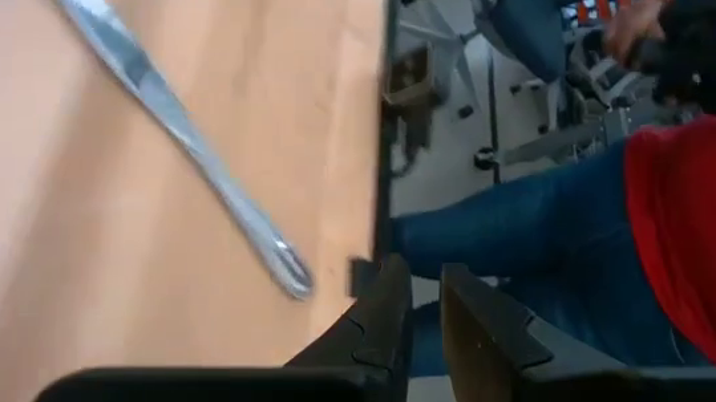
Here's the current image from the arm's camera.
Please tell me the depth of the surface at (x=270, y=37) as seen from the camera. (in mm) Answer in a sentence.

The range from the camera to the surface at (x=270, y=37) is 288 millimeters.

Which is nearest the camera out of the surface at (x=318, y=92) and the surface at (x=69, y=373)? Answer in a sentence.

The surface at (x=318, y=92) and the surface at (x=69, y=373) differ in depth, and the closer of them is the surface at (x=69, y=373).

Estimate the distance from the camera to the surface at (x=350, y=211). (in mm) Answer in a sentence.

The distance between the lens and the surface at (x=350, y=211) is 303 millimeters.

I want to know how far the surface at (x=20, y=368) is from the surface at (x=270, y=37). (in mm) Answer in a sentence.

The Euclidean distance from the surface at (x=20, y=368) to the surface at (x=270, y=37) measures 221 millimeters.

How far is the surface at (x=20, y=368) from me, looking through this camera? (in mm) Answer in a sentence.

From where the picture was taken, the surface at (x=20, y=368) is about 162 millimeters away.

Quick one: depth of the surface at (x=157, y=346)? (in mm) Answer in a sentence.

The surface at (x=157, y=346) has a depth from the camera of 196 millimeters.

